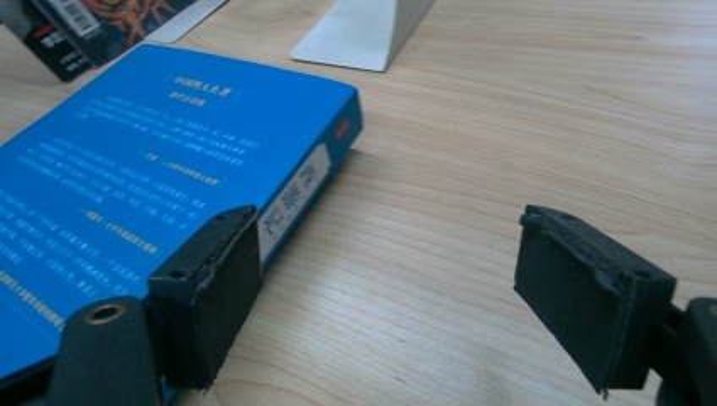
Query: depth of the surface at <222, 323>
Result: 7 cm.
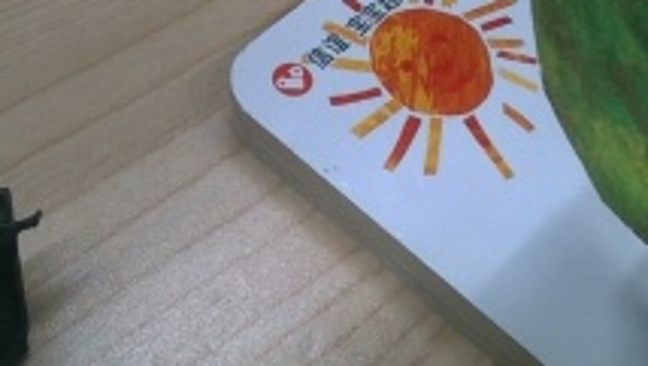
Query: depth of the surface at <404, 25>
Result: 12 cm.
